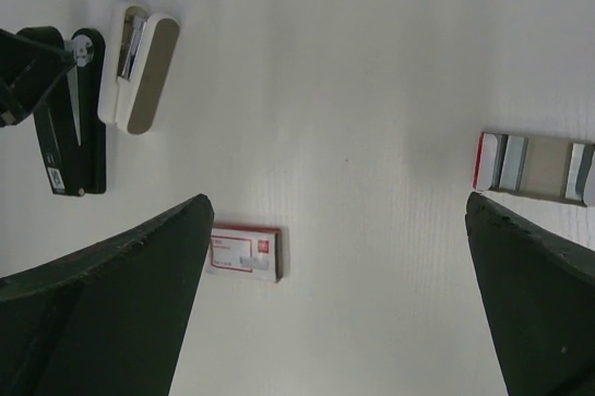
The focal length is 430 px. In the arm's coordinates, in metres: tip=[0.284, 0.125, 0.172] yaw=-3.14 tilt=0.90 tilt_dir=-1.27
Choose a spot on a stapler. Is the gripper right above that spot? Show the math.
Stapler: pixel (142, 43)
Where the gripper would land: (420, 170)
Gap right in the image ~ -0.217 m
Gap up in the image ~ 0.096 m
Image right, in the arm's axes = (cos(yaw), sin(yaw)) = (cos(-3.14), sin(-3.14)) = (-1.000, -0.002)
Image up, in the arm's axes = (-sin(yaw), cos(yaw)) = (0.002, -1.000)
Move = gap right * image right + gap up * image up = -0.217 * (-1.000, -0.002) + 0.096 * (0.002, -1.000) = (0.217, -0.096) m
Goal = tip + move = (0.284, 0.125) + (0.217, -0.096) = (0.501, 0.029) m
Distance to move = sqrt(0.217**2 + (-0.096)**2) = 0.237 m
Lined up (within 0.02 m)? 0.237 >= 0.02, so no
